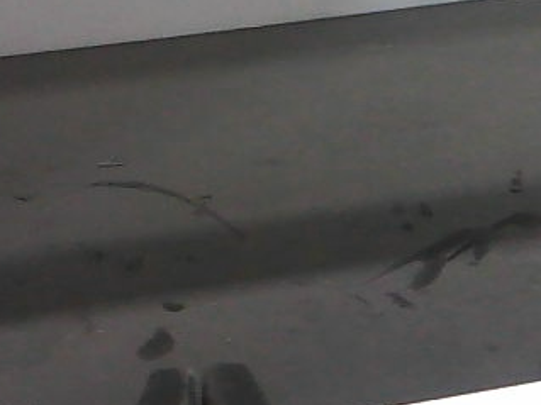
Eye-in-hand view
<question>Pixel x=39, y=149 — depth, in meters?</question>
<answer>0.695 meters</answer>
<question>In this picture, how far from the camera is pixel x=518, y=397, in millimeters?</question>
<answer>366 millimeters</answer>
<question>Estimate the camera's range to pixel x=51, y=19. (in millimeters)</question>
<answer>961 millimeters</answer>
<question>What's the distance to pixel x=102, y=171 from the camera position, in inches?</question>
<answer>25.5 inches</answer>
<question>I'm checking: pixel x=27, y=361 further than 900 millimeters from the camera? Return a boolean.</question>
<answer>False</answer>
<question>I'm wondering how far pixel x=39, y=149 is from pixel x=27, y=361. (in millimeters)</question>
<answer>306 millimeters</answer>
